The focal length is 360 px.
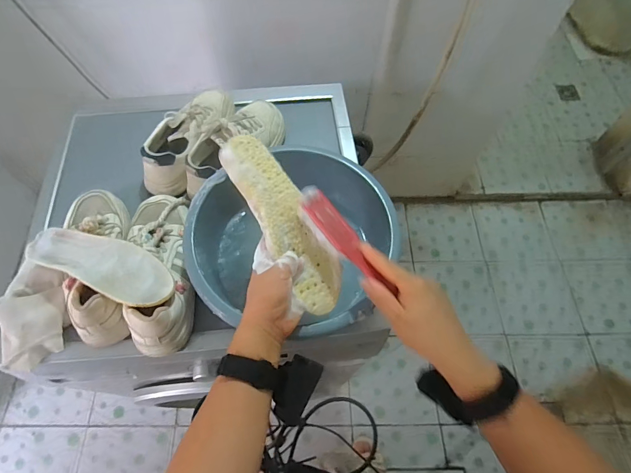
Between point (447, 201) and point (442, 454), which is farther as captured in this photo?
point (447, 201)

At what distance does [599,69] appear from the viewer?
2.20 m

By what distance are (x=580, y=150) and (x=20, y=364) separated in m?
2.32

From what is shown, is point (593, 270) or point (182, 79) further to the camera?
point (593, 270)

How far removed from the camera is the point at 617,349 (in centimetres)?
142.7

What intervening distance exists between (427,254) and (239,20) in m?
1.13

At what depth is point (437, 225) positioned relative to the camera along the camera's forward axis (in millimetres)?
1663

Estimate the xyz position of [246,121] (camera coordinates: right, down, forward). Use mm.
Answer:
(-127, -209, 655)

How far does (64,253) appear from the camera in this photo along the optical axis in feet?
1.69

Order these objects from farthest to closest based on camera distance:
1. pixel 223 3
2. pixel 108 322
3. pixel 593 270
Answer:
pixel 593 270 > pixel 223 3 > pixel 108 322

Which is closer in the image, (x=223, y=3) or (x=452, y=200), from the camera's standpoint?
(x=223, y=3)

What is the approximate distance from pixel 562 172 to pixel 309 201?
188.4 cm

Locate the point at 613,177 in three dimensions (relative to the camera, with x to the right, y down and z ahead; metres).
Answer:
(1.392, -0.276, 1.778)

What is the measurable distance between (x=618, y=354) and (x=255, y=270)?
163.4 cm

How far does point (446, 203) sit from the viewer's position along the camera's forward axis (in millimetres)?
1730

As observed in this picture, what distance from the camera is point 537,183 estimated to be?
179.0 cm

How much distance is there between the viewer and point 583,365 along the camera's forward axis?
4.605ft

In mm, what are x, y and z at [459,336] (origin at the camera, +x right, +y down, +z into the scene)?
(143, 101, 373)

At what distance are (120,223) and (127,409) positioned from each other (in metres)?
0.95

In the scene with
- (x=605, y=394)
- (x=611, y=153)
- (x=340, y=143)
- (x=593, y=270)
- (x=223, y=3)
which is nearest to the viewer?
(x=340, y=143)

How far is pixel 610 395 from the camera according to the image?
1360 mm

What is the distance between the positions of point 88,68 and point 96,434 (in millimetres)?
1138

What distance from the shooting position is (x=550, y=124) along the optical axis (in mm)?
1954
